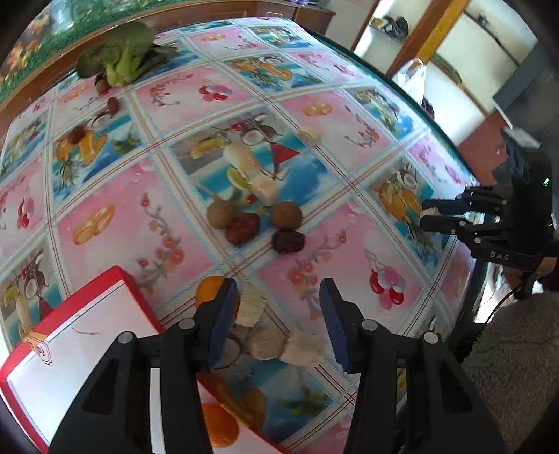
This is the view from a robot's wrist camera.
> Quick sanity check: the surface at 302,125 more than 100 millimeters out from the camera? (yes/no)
yes
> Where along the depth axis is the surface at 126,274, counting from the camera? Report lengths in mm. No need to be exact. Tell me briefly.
The surface at 126,274 sits 119 millimeters from the camera.
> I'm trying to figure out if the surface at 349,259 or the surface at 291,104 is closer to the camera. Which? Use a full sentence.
Checking the surface at 349,259 against the surface at 291,104, the one with less depth is the surface at 349,259.
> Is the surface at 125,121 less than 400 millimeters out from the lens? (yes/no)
yes
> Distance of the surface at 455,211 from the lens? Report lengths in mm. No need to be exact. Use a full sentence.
From where the picture was taken, the surface at 455,211 is about 178 millimeters away.
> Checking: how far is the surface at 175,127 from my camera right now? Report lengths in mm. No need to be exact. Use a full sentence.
The photo places the surface at 175,127 at a depth of 190 millimeters.
